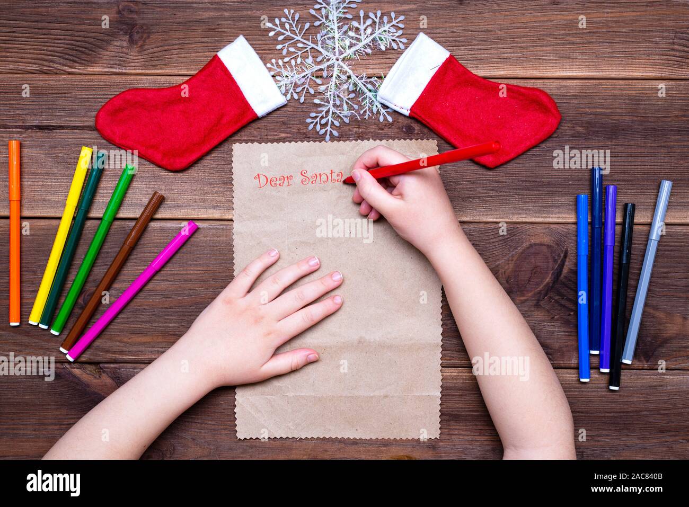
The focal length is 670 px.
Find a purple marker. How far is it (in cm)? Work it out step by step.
Location: (608, 275)
Endpoints: (605, 372), (610, 185)
Size in the image = sqrt((610 - 605)**2 + (372 - 185)**2) = 187 px
Physical size ~ 14.1 cm
Depth = focal length * physical size / size in the image = 670 * 14.1 / 187 = 50.5 cm
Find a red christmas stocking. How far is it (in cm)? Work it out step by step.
Location: (192, 109)
Endpoints: (108, 140), (271, 77)
Size in the image = sqrt((271 - 108)**2 + (140 - 77)**2) = 175 px
Physical size ~ 13.4 cm
Depth = focal length * physical size / size in the image = 670 * 13.4 / 175 = 51.3 cm
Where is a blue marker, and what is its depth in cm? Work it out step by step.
Location: (582, 284)
Endpoints: (582, 194), (583, 381)
Size in the image = sqrt((583 - 582)**2 + (381 - 194)**2) = 187 px
Physical size ~ 14.2 cm
Depth = focal length * physical size / size in the image = 670 * 14.2 / 187 = 50.9 cm
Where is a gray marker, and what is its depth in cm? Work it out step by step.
Location: (647, 270)
Endpoints: (625, 363), (666, 180)
Size in the image = sqrt((666 - 625)**2 + (363 - 180)**2) = 188 px
Physical size ~ 14.2 cm
Depth = focal length * physical size / size in the image = 670 * 14.2 / 188 = 50.6 cm
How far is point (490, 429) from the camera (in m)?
0.509
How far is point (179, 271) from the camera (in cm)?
51.7
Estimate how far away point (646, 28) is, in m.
0.520
